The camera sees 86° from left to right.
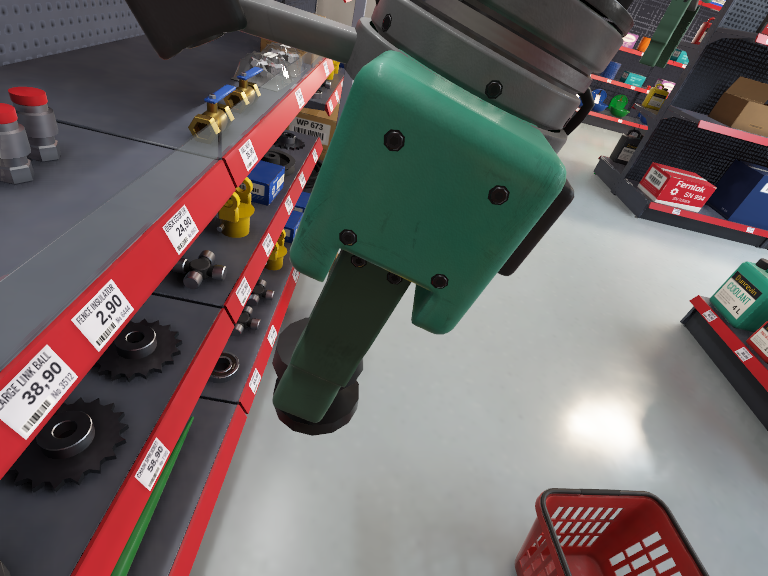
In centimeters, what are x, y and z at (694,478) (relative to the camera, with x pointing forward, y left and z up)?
(123.7, -93.2, -57.2)

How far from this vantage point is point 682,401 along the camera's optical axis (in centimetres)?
150.0

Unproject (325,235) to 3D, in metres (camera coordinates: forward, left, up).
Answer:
(0.096, 0.014, 0.012)

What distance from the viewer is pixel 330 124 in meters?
1.909

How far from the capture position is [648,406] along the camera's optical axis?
4.717 ft

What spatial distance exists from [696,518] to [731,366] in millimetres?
807

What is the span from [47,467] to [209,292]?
348 mm

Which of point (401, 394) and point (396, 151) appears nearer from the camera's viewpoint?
point (396, 151)

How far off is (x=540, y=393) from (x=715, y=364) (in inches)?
36.59

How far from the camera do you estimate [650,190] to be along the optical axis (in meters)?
2.902

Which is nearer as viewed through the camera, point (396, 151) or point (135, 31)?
point (396, 151)

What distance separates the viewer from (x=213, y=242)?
85.9 cm

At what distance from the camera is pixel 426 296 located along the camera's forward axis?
0.107 m

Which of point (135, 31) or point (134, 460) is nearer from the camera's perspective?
point (134, 460)

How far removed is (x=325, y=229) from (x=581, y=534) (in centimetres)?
110.4

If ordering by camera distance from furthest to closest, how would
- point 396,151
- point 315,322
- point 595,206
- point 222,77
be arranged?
point 595,206 → point 222,77 → point 315,322 → point 396,151

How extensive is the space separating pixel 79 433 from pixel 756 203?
379.4cm

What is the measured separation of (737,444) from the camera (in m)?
1.391

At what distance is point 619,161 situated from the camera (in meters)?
3.454

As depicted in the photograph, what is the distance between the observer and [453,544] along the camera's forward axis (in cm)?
93.3

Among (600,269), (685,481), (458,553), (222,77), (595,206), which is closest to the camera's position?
(222,77)

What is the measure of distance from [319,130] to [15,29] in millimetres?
1340

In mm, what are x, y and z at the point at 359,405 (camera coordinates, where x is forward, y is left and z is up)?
(1168, 69, -333)
